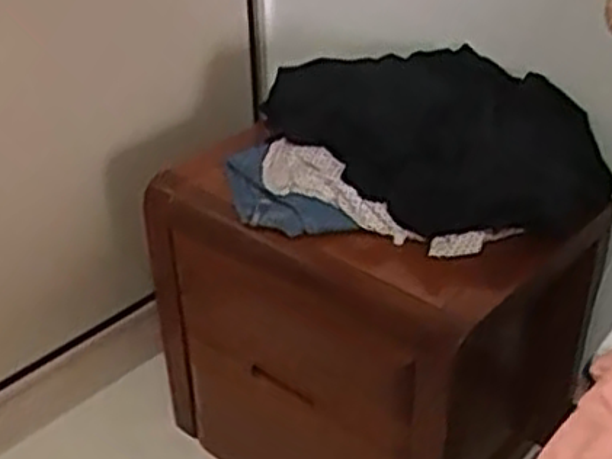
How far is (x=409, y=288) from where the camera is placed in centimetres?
114.0

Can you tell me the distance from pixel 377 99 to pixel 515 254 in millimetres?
336

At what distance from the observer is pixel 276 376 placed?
1323 millimetres

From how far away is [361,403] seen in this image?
122.6cm

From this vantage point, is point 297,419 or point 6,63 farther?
point 6,63

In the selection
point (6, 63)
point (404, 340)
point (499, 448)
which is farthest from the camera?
point (6, 63)

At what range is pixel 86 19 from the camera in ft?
5.24

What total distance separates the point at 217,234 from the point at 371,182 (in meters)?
0.23

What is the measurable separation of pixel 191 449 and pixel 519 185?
2.492 feet

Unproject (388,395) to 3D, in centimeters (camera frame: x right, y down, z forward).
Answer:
(10.6, 21.3, 118.7)

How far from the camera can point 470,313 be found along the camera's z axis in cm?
122.7

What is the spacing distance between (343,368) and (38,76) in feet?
2.47

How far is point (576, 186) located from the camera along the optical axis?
1211mm

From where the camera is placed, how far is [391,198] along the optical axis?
1216mm

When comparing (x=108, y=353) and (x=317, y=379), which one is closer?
(x=317, y=379)

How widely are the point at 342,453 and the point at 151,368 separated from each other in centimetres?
49.4

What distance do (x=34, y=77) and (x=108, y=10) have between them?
0.16m

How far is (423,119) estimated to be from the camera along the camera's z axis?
51.33 inches

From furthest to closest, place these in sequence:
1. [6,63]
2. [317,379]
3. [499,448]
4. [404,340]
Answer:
[6,63]
[499,448]
[317,379]
[404,340]

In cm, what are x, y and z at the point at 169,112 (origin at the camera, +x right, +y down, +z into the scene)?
(-21.8, -18.8, 154.1)

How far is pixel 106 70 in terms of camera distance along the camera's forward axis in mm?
1581

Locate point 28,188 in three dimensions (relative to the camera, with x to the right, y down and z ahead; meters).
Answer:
(-0.446, -0.066, 1.566)

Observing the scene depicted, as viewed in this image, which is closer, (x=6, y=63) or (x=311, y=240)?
(x=311, y=240)
